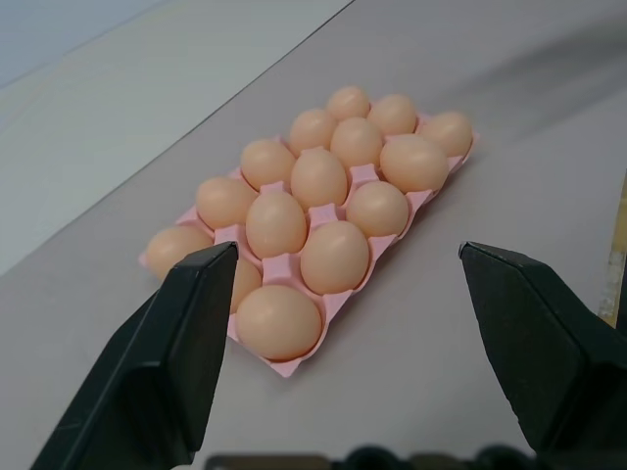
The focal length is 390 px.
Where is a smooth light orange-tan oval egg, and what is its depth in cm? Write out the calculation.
Pixel: (318, 183)
Opposite edges: (313, 148), (322, 205)
Size in pixels = sqrt((322 - 313)^2 + (205 - 148)^2) = 58 px
Physical size ≈ 4.1 cm
Depth = focal length * physical size / size in pixels = 390 * 4.1 / 58 = 27.6 cm
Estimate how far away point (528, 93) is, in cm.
36.6
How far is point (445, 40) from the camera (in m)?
0.46
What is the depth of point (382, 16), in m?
0.53
